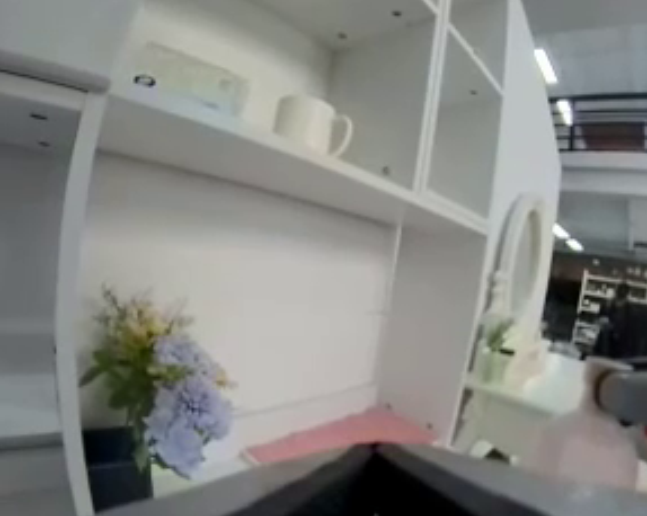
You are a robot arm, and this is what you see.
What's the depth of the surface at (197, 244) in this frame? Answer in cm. 53.0 centimetres
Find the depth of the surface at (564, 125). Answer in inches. 138.1 inches
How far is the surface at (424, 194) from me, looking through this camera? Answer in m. 0.497 metres
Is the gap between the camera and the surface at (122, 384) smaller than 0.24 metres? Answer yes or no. No
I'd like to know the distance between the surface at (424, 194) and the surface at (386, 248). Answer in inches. 13.9 inches
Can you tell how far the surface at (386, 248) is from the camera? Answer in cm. 84.3 centimetres
